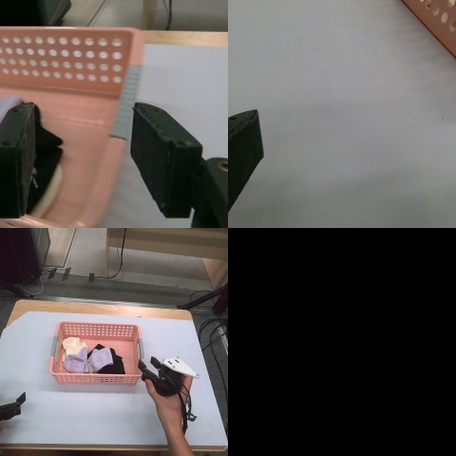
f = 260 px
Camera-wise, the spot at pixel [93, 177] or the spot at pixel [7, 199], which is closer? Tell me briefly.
Looks like the spot at pixel [7, 199].

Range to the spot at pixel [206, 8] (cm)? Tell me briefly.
It's 199.5 cm away.

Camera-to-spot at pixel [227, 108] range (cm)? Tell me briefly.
Close to 29.8 cm.

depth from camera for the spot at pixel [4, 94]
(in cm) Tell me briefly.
It's roughly 32.3 cm from the lens.

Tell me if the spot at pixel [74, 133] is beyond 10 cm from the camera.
yep

